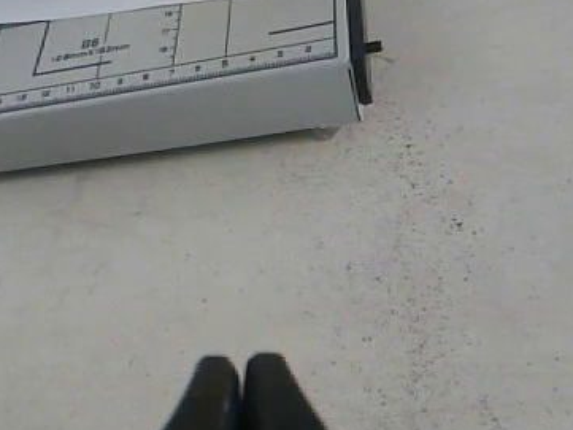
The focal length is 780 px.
Is point (178, 426) or is point (310, 246) the farther one from the camera?
=> point (310, 246)
Report the depth value at point (102, 399). Report lengths in centimeters. A rough figure will do. Say it as you would aloud.
=> twenty-five centimetres
How far is point (256, 105) from where the picture was taken, in centimeters? A rough figure will do. Say it as you would aloud.
=> twenty-eight centimetres
the depth at point (356, 337), in centimeters? A rough figure will do. Say it as you would aloud.
=> twenty-four centimetres
How far away does point (457, 295) sit from the point where this was shot, in centimeters? A rough figure will do. Say it as you would aloud.
=> twenty-four centimetres
